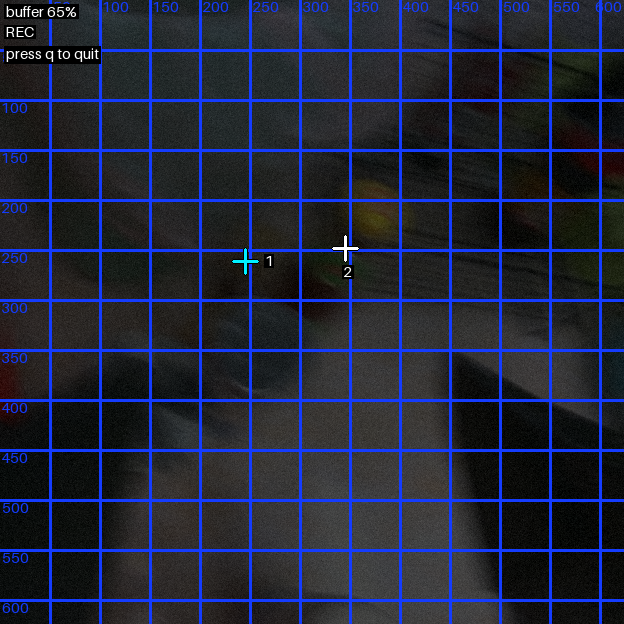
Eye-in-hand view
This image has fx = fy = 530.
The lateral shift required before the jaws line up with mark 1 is 1 inch to the left.
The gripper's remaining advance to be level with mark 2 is 6 inches.
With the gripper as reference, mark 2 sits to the right.
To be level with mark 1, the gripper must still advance 5 inches.
